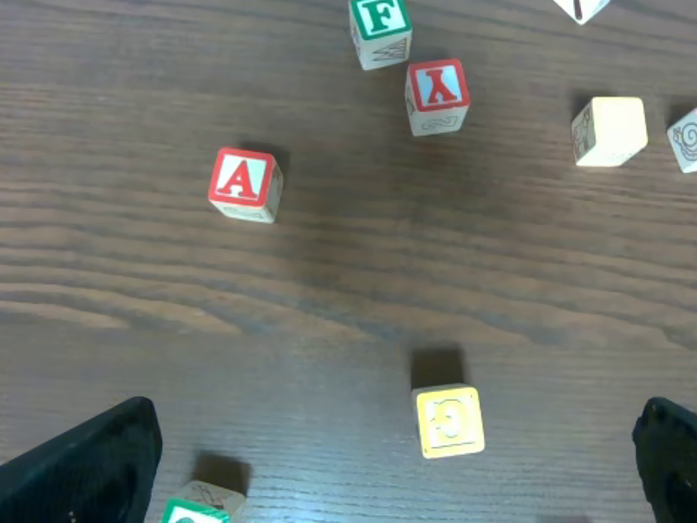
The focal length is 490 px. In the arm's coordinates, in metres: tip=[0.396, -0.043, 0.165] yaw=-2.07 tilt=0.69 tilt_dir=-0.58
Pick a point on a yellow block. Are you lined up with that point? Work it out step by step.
Yellow block: at (449, 423)
Going straight down, the gripper lands at: (369, 390)
Offset right in the picture ≈ 0.038 m
Offset up in the picture ≈ -0.013 m
Picture right, in the arm's axes = (cos(yaw), sin(yaw)) = (cos(-2.07), sin(-2.07)) = (-0.479, -0.878)
Picture up, in the arm's axes = (-sin(yaw), cos(yaw)) = (0.878, -0.479)
Move = offset right × picture right + offset up × picture up = 0.038 × (-0.479, -0.878) + (-0.013) × (0.878, -0.479) = (-0.030, -0.027) m
New position = tip + move = (0.396, -0.043) + (-0.030, -0.027) = (0.366, -0.070) m
Distance to move = √((-0.030)² + (-0.027)²) = 0.040 m
Lined up (within 0.02 m)? 0.040 ≥ 0.02, so no
